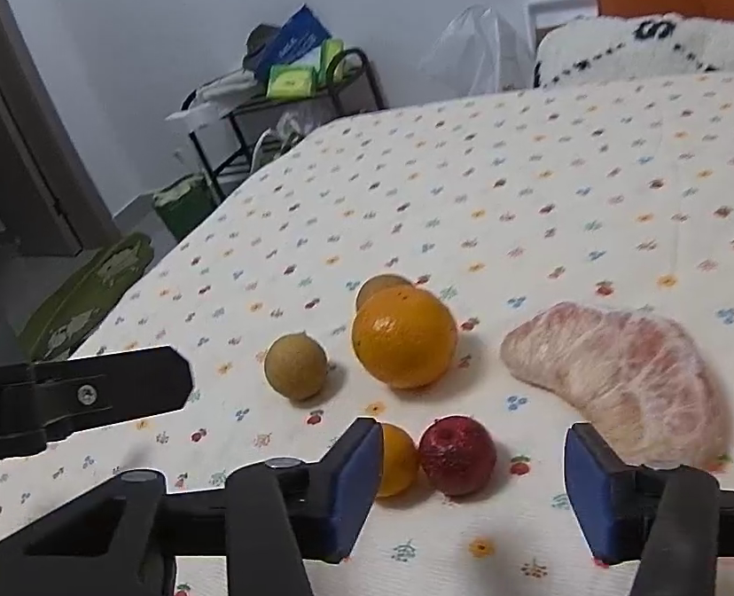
What depth would a depth sensor at the camera report for the surface at x=108, y=324, in centimeters? Return JSON. Answer: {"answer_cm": 39.9}
What depth would a depth sensor at the camera report for the surface at x=680, y=595, in centimeters? Return JSON. Answer: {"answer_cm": 5.9}
What depth would a depth sensor at the camera report for the surface at x=557, y=118, in centimeters? Return JSON. Answer: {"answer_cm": 40.5}
What depth would a depth sensor at the camera report for the surface at x=509, y=11, in centimeters? Return JSON. Answer: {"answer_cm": 159.9}
